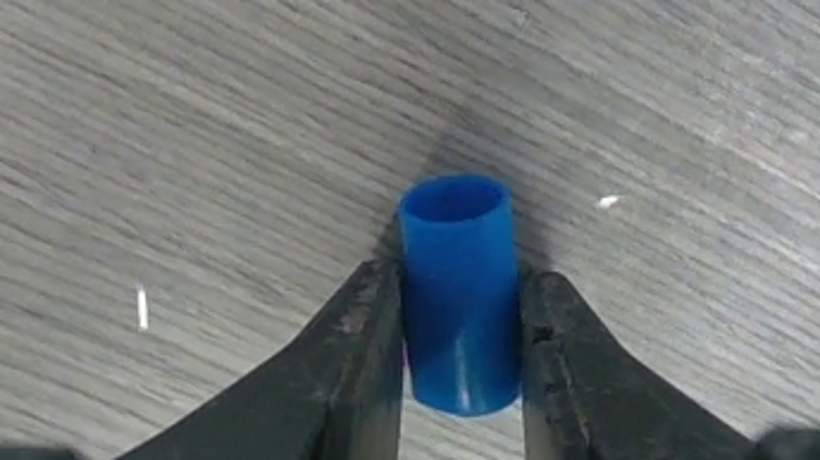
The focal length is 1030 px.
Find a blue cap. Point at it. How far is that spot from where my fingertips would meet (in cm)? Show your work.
Where the fingertips would meet: pixel (456, 292), depth ≈ 14.9 cm
Blue cap: pixel (456, 222), depth ≈ 13.3 cm
Forward = object depth - fingertip depth = 13.3 - 14.9 = -1.6 cm
Right of the fingertips ≈ 0.0 cm
Down from the fingertips ≈ -1.1 cm
Distance = √(forward² + right² + down²) = √((-1.6)² + 0.0² + (-1.1)²) = 1.9 cm
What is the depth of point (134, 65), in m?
0.13
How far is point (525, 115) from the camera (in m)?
0.14
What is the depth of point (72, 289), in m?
0.15
